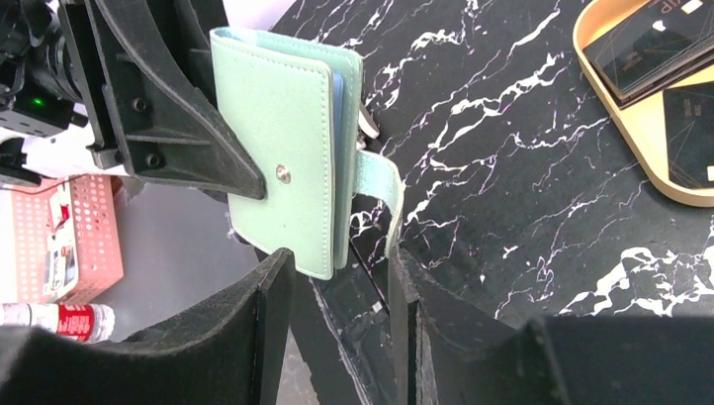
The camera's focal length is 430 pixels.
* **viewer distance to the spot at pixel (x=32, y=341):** 3.4 cm.
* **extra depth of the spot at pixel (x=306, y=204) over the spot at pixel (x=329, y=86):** 3.7 cm.
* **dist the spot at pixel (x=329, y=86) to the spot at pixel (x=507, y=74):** 33.2 cm.
